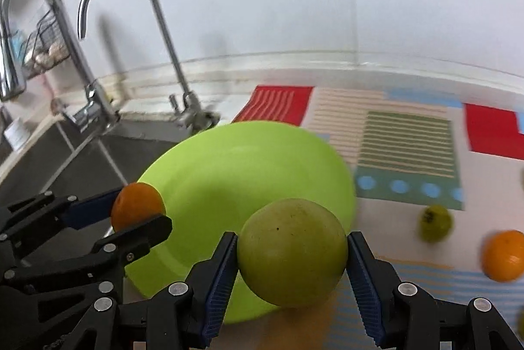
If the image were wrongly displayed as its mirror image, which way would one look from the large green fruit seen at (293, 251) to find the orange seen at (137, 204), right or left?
Right

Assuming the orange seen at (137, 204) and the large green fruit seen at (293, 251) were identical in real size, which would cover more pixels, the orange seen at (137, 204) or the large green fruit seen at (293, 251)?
The large green fruit

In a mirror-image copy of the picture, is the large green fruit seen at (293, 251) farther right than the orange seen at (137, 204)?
No

